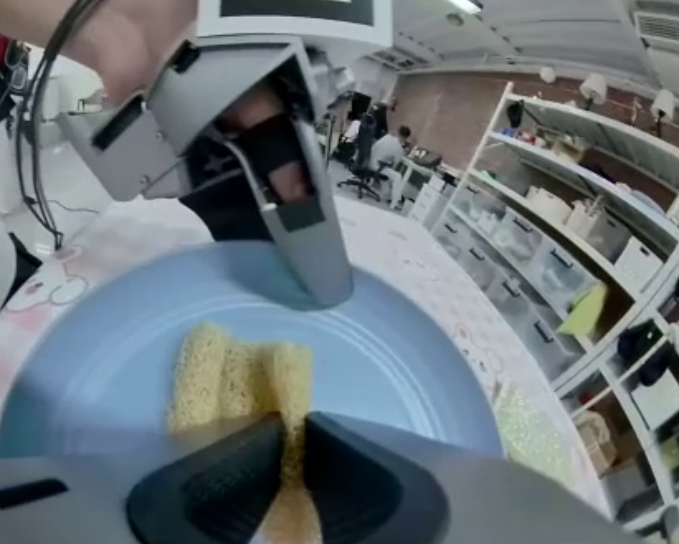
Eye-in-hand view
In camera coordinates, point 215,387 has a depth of 10 centimeters.
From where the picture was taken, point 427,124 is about 420 centimeters away.
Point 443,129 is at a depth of 376 centimeters.
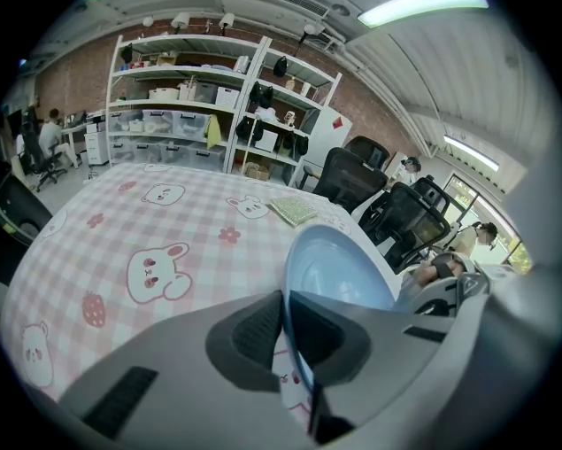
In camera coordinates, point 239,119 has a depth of 130 centimeters.
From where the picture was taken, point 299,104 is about 153 centimeters away.
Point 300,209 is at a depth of 33 centimeters.
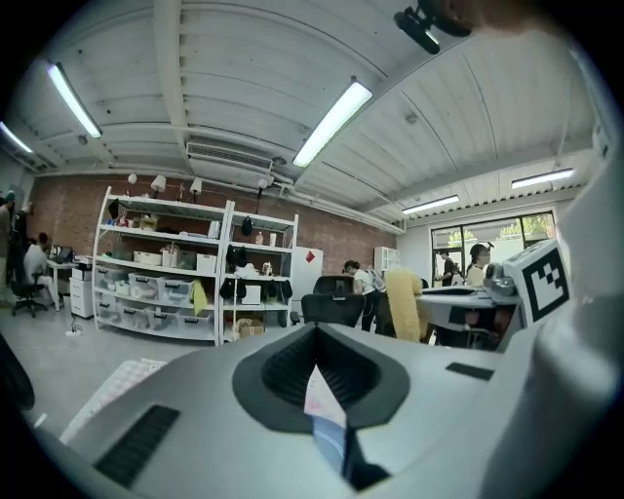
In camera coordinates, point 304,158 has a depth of 157 centimeters.
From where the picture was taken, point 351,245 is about 349 centimeters away.
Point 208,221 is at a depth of 209 centimeters.
